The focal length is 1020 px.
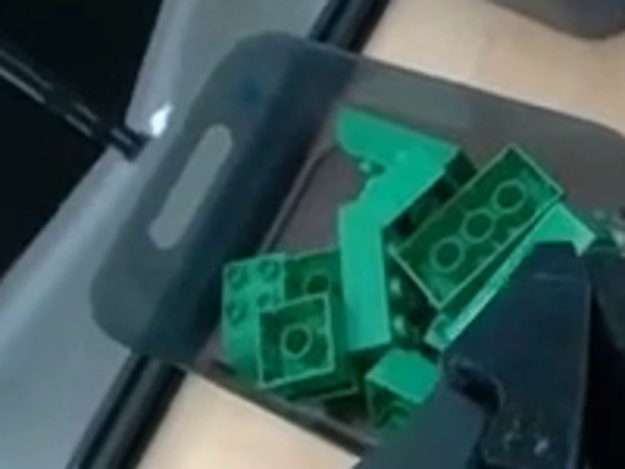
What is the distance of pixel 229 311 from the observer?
45.9cm

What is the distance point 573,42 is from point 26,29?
1253 millimetres

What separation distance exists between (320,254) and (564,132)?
4.99 inches

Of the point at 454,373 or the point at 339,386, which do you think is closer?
the point at 454,373

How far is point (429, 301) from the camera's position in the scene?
1.312ft

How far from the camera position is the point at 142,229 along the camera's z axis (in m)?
0.439

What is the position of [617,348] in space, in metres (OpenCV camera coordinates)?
(0.025, 0.009, 0.082)

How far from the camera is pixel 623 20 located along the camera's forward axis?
433 millimetres

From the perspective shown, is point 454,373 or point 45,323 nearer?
point 454,373

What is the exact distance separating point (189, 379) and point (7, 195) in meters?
1.260

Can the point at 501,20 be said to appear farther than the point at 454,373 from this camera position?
Yes

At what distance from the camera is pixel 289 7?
5.557ft

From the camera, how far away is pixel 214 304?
471 millimetres

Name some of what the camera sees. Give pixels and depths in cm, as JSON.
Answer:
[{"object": "green bin", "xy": [392, 261], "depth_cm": 40.3}]

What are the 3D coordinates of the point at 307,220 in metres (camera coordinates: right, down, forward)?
(-0.001, -0.007, 0.477)

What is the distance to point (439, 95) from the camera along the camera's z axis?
40.0cm

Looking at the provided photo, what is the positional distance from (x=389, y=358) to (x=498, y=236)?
6.4 centimetres

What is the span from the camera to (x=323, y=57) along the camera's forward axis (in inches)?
17.08
